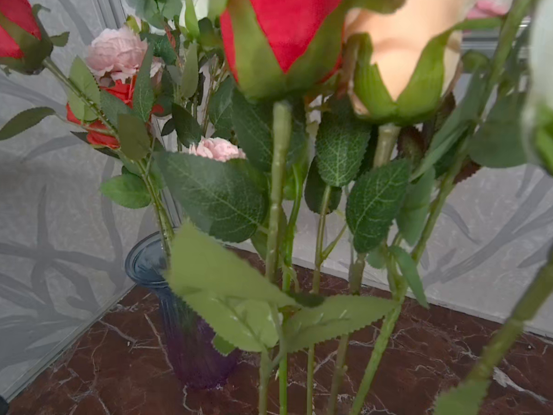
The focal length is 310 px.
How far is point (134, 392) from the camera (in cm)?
48.9
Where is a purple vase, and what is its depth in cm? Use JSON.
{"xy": [202, 369], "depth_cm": 45.4}
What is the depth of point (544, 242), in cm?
45.9
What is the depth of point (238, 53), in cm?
9.7
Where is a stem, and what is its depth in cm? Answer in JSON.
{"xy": [387, 134], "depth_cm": 12.2}
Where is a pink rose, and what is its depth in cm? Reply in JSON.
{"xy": [116, 53], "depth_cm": 32.7}
